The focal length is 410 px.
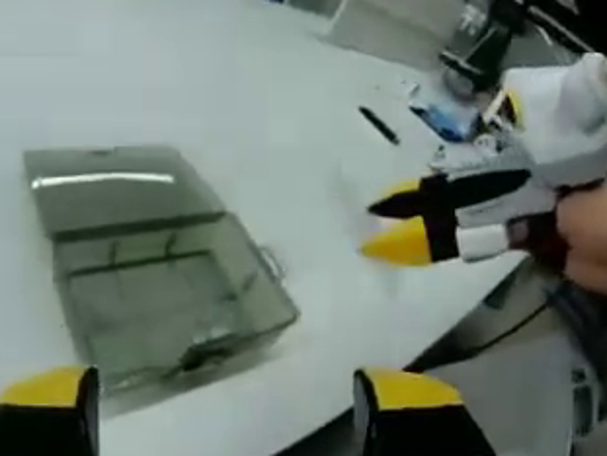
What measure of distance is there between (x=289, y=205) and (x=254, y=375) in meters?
0.232

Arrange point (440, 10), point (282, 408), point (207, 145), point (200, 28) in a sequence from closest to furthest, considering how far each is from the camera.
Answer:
1. point (282, 408)
2. point (207, 145)
3. point (200, 28)
4. point (440, 10)

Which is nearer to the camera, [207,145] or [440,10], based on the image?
[207,145]

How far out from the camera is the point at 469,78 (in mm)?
1953

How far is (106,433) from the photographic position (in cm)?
22.2

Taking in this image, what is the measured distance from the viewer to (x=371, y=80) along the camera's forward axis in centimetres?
110.3

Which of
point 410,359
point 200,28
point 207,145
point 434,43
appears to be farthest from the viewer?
point 434,43

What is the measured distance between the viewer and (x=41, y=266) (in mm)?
275

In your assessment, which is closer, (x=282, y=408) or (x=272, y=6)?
(x=282, y=408)

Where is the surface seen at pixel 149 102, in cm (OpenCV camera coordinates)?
(-20.2, -16.7, 50.4)

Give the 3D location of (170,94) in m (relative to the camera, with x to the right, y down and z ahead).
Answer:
(-0.184, -0.190, 0.542)

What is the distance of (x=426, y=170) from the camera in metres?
0.807

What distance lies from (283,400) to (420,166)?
60.8cm

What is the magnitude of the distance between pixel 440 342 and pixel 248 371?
0.872 feet

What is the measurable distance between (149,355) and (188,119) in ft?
1.118

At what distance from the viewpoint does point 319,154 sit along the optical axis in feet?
2.042

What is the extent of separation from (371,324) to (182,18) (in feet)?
2.460

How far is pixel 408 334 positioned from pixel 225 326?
21.6 centimetres

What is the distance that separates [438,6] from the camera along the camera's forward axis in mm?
1416

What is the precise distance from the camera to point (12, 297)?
0.244 metres

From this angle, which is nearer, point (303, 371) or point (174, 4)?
point (303, 371)

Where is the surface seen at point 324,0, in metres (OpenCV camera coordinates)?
(0.122, -0.923, 1.523)

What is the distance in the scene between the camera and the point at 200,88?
23.51 inches
